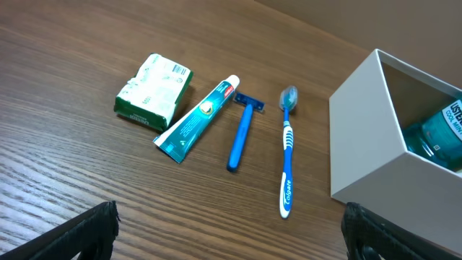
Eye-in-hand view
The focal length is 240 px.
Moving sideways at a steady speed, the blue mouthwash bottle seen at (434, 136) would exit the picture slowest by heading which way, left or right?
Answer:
Left.
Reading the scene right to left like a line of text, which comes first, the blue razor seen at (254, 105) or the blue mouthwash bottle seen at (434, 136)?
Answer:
The blue mouthwash bottle.
